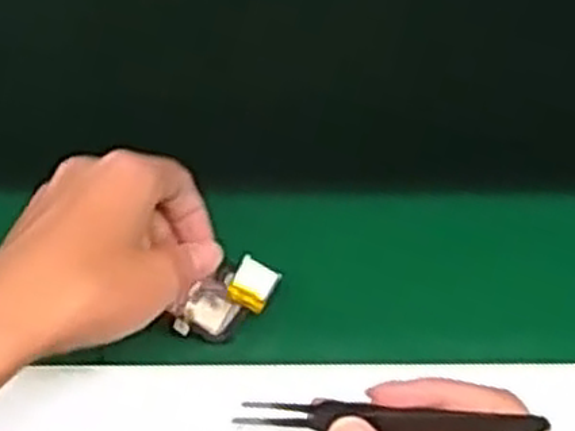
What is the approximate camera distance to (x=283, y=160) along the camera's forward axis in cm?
66.2

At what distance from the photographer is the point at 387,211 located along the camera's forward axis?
0.510 metres

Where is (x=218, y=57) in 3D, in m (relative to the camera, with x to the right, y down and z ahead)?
(-0.046, -0.102, 0.639)

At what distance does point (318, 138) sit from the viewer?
66.3 centimetres

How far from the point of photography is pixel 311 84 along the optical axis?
0.647 metres

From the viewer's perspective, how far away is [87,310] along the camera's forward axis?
368 millimetres

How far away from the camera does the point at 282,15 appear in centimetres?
62.8

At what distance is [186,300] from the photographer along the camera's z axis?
457 mm

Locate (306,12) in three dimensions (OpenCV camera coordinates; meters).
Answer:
(0.011, -0.128, 0.629)

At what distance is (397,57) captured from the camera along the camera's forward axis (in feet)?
2.151

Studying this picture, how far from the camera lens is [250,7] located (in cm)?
62.6
